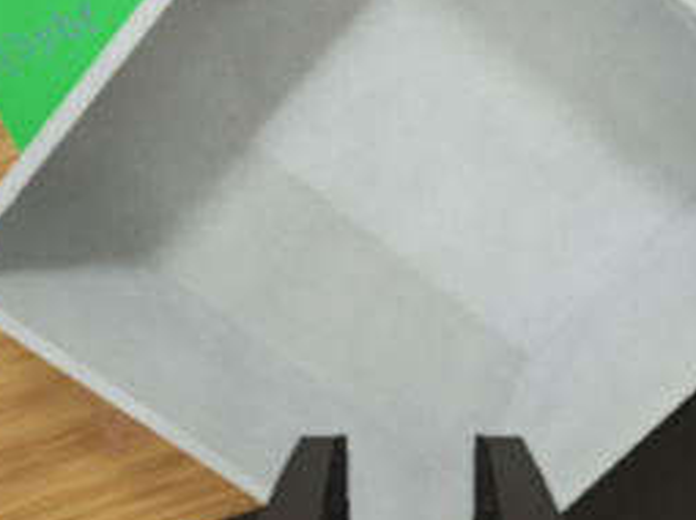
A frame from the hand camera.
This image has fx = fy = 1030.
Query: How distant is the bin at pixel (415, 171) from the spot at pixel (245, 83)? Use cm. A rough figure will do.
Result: 6 cm
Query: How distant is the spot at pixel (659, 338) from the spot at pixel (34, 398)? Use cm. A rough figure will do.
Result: 19 cm
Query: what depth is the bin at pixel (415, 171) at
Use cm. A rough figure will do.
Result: 30 cm
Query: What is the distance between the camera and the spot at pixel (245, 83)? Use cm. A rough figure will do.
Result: 29 cm
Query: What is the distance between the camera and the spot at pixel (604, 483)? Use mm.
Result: 354 mm
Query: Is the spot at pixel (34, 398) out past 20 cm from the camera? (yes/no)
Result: yes
